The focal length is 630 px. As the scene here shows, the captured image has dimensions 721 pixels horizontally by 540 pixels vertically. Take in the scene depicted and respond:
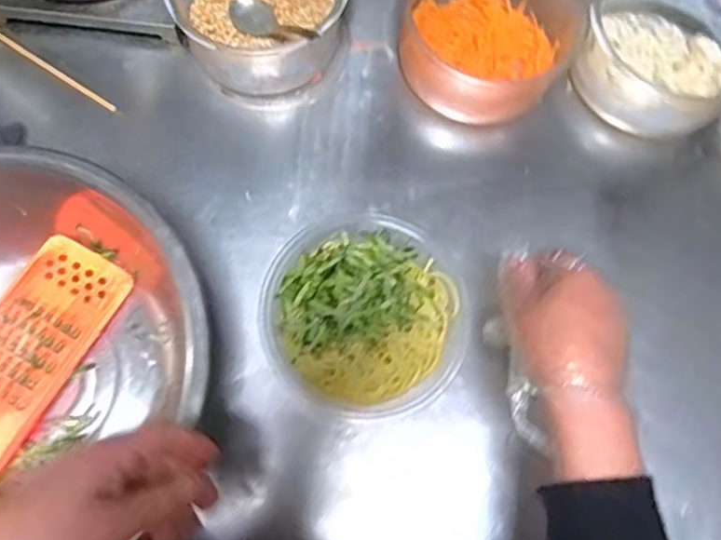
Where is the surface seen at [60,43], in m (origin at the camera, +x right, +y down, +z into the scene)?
(-0.326, -0.246, 0.650)

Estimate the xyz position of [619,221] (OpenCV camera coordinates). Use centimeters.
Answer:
(25.0, -5.0, 61.8)

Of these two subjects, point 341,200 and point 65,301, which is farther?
point 341,200

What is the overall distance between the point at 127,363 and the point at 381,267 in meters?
0.241

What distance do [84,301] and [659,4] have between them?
0.662 metres

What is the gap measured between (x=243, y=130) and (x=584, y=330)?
0.389 meters

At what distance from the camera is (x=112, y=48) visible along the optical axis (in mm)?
650

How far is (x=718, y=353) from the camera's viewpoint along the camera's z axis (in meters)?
0.599

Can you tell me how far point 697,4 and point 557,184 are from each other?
25.0 centimetres

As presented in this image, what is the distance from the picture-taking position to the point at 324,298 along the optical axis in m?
0.510

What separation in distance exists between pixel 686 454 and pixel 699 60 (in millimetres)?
399

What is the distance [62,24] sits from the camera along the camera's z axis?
641mm

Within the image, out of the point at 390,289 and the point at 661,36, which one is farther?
the point at 661,36

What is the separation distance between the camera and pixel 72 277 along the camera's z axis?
55.3 centimetres

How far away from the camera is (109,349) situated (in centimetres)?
56.8

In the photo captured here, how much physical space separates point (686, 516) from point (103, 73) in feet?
2.277

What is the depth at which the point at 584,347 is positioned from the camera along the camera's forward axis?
40.6 cm

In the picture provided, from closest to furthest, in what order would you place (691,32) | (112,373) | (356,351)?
(356,351), (112,373), (691,32)

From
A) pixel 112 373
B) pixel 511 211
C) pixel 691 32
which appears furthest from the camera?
pixel 691 32

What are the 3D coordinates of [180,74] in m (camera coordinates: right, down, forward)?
(-0.191, -0.207, 0.642)

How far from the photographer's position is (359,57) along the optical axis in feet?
2.151

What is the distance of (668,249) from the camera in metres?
0.616

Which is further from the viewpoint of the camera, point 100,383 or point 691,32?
point 691,32
